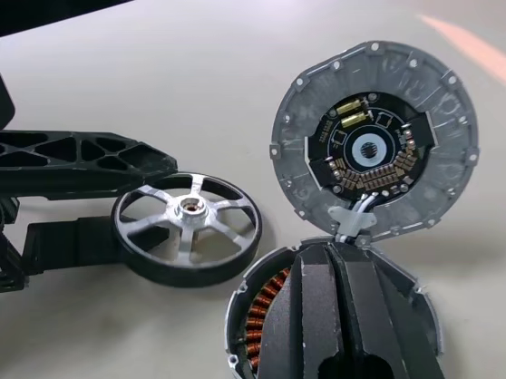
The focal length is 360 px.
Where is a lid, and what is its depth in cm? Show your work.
Position in the image: (375, 151)
Opposite edges: (275, 167), (474, 114)
Apparent span = √((474 − 275)² + (167 − 114)²) = 206 px
Real span ≈ 9.0 cm
Distance = focal length × real span ÷ apparent span = 360 × 9.0 ÷ 206 = 15.7 cm
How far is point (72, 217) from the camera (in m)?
0.229
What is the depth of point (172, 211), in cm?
20.6
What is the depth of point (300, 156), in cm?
17.1
